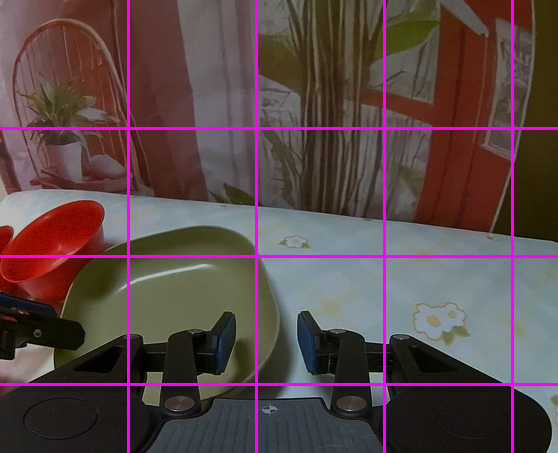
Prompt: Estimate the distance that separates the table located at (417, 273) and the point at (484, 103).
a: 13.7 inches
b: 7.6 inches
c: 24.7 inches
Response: b

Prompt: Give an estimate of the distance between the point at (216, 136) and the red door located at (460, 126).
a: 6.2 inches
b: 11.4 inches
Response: b

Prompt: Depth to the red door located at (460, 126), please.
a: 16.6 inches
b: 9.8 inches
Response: b

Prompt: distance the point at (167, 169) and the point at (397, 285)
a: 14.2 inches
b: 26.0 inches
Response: a

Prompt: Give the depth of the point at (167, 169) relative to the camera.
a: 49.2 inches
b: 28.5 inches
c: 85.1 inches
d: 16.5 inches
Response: d

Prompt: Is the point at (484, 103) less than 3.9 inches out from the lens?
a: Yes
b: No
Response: b

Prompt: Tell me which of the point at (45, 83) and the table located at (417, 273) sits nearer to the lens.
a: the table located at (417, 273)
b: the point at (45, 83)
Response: a

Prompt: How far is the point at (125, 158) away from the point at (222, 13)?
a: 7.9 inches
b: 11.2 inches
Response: b

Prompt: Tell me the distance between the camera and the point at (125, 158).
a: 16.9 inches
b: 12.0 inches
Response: a

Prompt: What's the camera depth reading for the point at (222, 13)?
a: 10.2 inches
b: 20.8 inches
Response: a

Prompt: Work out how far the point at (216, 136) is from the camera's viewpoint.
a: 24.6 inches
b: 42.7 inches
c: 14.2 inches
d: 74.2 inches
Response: c

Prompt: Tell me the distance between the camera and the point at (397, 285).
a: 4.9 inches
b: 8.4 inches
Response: b

